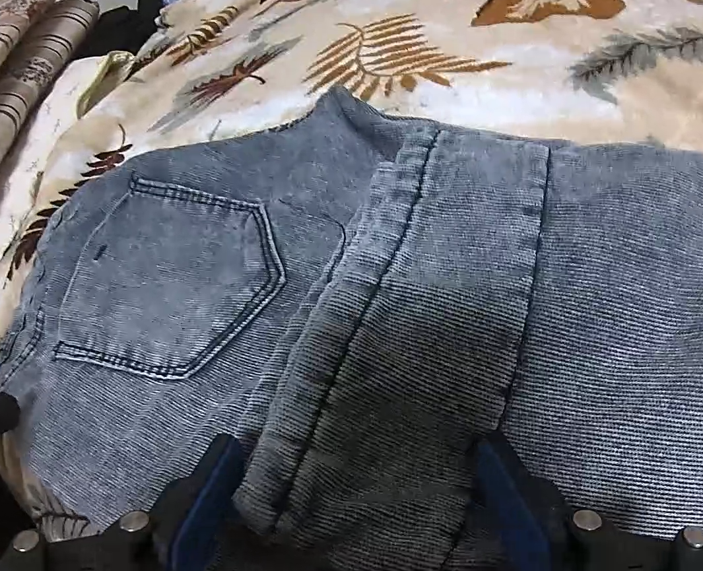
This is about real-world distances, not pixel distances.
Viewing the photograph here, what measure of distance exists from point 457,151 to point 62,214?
10.68 inches

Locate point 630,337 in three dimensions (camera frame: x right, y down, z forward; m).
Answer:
(0.083, 0.013, 0.100)

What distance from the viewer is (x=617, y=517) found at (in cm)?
7.8

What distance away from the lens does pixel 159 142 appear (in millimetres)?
327

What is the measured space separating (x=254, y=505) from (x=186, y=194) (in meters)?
0.17

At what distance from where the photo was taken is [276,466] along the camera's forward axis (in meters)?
0.11

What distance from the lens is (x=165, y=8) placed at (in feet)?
1.92

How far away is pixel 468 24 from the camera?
10.75 inches

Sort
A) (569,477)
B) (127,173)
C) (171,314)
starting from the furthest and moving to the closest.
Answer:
(127,173) > (171,314) > (569,477)

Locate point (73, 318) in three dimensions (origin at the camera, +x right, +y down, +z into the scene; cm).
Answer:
(-14.6, 1.3, 17.7)

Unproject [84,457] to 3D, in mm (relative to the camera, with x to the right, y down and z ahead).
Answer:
(-119, 72, 139)

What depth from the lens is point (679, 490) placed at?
7.2cm

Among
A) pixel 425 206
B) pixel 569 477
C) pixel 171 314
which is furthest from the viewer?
pixel 171 314

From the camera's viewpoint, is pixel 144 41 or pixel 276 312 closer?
pixel 276 312

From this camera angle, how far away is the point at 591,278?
11.1 cm

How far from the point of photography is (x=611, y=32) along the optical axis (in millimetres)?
218

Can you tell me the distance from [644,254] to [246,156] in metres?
0.21

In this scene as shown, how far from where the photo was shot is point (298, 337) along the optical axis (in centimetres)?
13.7

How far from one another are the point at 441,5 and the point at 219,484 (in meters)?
0.40

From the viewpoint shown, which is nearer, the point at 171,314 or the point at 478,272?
the point at 478,272

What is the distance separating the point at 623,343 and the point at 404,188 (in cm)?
10.0

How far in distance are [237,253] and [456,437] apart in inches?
5.05

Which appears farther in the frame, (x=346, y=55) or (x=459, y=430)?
(x=346, y=55)
